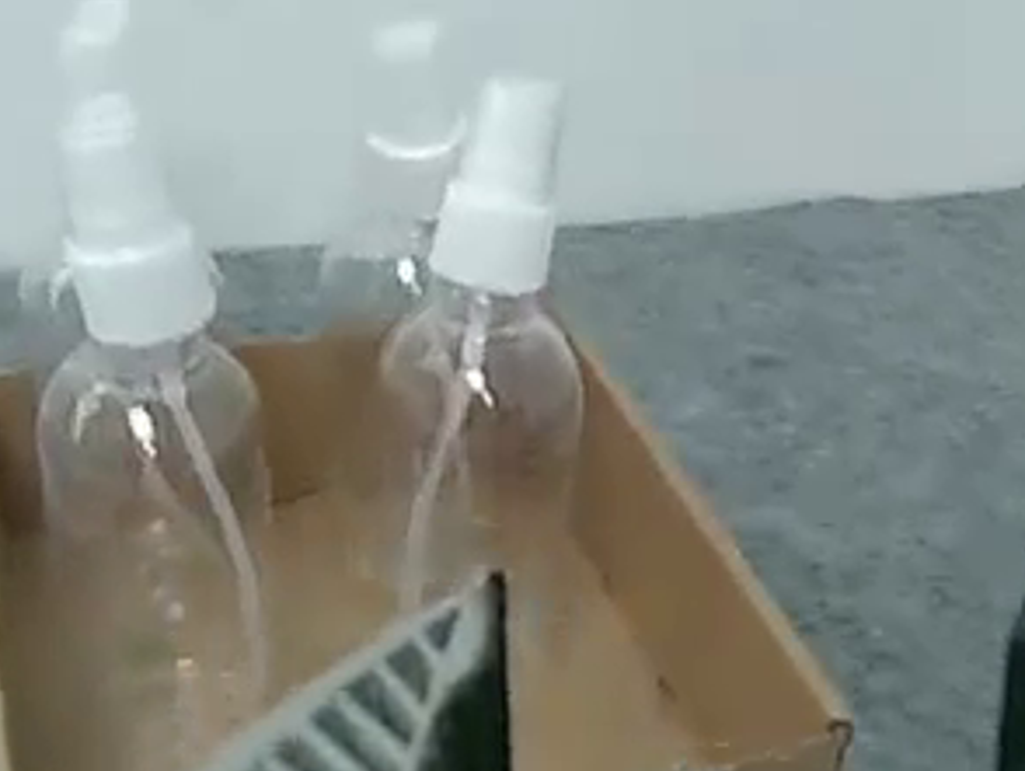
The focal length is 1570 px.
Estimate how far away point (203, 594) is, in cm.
35.7
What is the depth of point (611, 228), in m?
0.590
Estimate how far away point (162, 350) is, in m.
0.312
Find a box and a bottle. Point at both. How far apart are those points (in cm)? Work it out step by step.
Box: pixel (681, 730), depth ≈ 39.7 cm
Bottle: pixel (148, 416), depth ≈ 32.0 cm
Difference across the image ≈ 13.6 cm
Depth difference = 39.7 - 32.0 = 7.7 cm
Total distance = √(difference across the image² + depth difference²) = √(13.6² + 7.7²) = 15.6 cm
